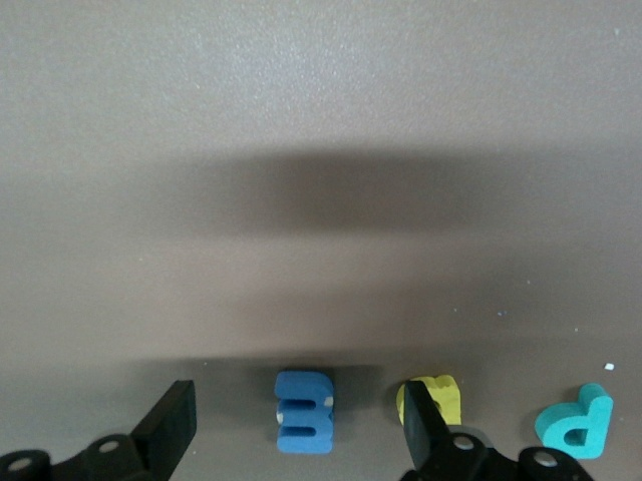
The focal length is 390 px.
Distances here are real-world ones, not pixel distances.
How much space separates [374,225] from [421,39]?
64mm

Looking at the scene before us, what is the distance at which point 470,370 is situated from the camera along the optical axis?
0.523 ft

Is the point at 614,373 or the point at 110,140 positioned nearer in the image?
the point at 110,140

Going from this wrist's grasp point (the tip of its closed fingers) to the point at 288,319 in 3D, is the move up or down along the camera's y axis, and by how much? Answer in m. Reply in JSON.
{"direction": "up", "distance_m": 0.033}

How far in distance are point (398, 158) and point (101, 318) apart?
5.26 inches

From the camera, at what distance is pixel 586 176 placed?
136mm

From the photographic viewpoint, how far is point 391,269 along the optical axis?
0.15m

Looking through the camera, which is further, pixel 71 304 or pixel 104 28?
pixel 71 304

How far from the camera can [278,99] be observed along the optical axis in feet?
0.43

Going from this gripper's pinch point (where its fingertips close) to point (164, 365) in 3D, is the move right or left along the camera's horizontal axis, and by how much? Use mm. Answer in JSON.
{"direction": "left", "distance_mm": 57}

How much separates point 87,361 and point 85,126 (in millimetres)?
97

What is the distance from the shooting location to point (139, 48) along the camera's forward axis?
0.421 feet

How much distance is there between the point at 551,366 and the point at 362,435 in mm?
85

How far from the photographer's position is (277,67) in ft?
0.42

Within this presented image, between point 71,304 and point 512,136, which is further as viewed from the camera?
point 71,304

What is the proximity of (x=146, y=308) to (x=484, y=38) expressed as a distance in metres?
0.16

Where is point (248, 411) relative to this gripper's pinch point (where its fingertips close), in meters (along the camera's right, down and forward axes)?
(-0.023, 0.011, 0.005)

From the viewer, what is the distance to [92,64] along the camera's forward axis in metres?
0.13

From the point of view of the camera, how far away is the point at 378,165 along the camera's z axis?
13.7 centimetres

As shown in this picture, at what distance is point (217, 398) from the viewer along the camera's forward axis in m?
0.17

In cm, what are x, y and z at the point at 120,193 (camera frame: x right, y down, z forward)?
(-7.5, -1.9, 14.3)

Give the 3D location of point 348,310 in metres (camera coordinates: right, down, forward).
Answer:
(0.010, 0.026, 0.153)

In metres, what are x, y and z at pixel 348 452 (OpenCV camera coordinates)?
(0.011, 0.094, 0.174)

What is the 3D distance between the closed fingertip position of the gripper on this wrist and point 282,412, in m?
0.01

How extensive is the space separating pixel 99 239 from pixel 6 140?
0.05 meters
